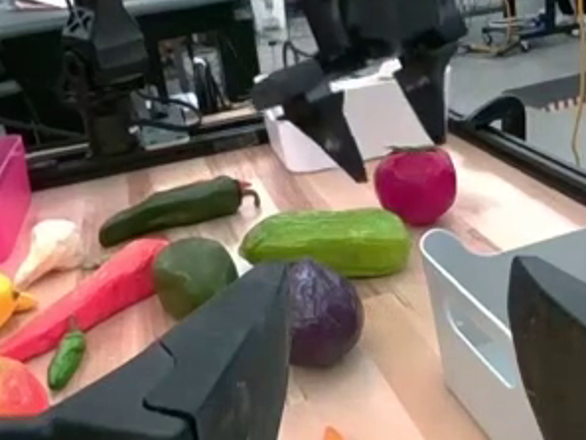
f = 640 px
(1) To make space for a caption beside the cucumber, away from the tomato near (415, 184), should the image be padded on the right or left edge?
Solution: Left
(2) To slide the cucumber toward the tomato near (415, 184), which way do I push it, left or right, from the camera's view?
Solution: Right
